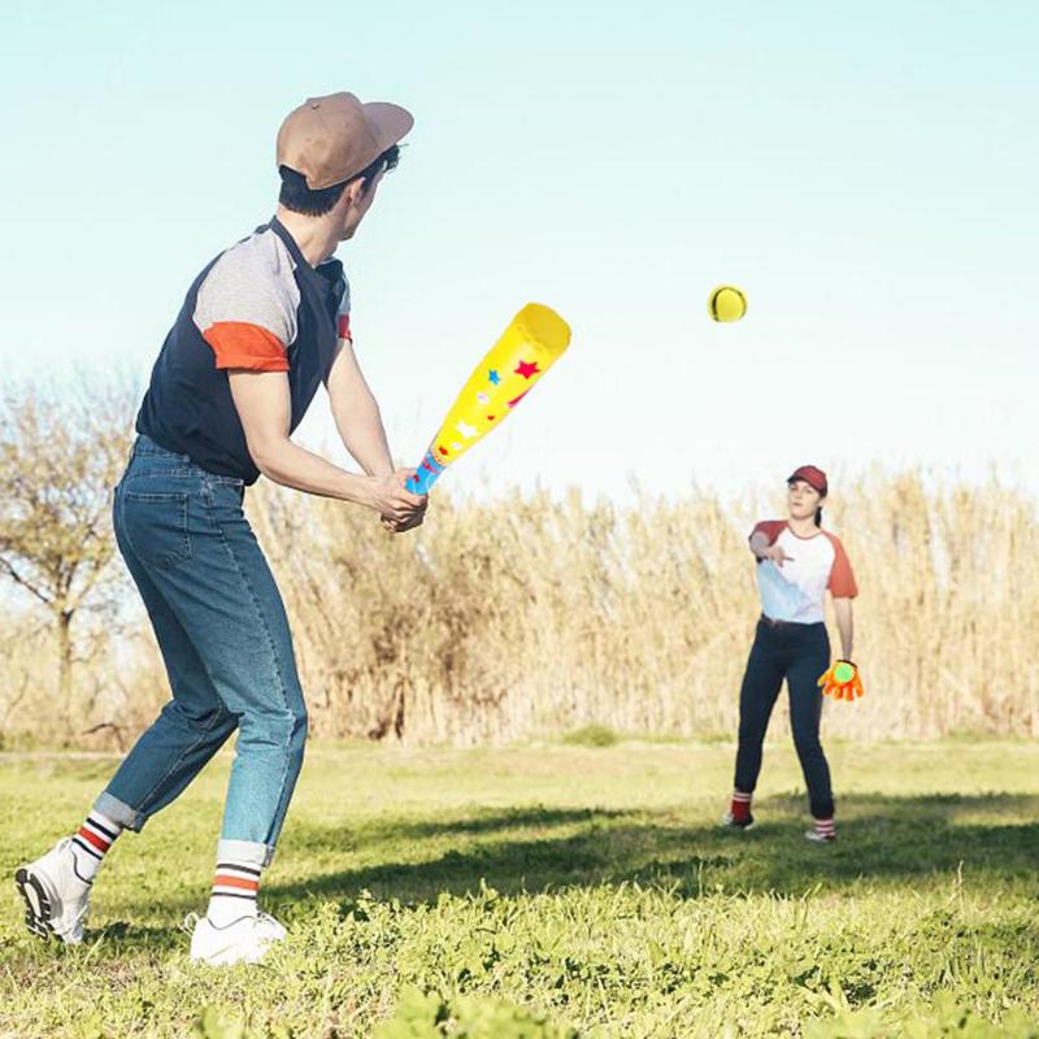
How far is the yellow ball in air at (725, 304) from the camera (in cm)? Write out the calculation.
Edges: (707, 304), (747, 304)
True size ≈ 21.2 cm
Size in the image = 747 - 707 = 40 px
Focal length ≈ 1560 px
Depth = focal length × true size / size in the image = 1560 × 21.2 / 40 = 826.8 cm
